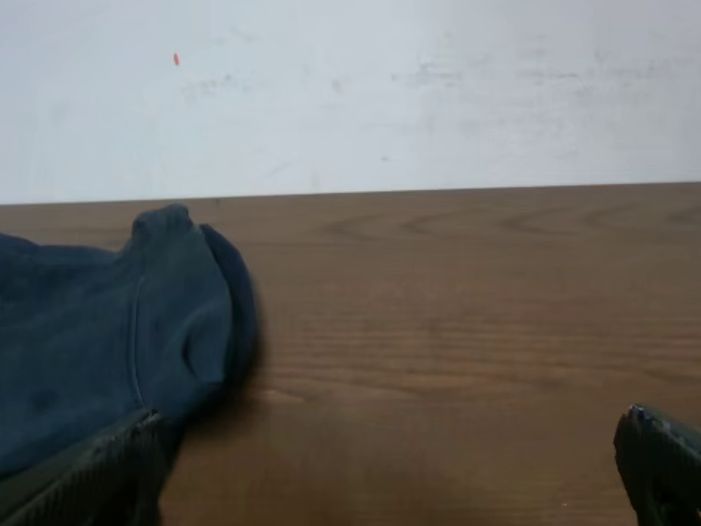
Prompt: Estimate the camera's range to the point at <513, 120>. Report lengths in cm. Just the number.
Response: 54.4

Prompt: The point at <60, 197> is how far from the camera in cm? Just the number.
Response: 61.9

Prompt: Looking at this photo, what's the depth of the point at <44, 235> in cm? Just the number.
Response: 54.9

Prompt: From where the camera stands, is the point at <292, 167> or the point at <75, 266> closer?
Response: point at <75, 266>

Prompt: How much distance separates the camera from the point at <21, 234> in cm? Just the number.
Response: 55.5

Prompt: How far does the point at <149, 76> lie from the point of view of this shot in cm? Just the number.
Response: 54.0

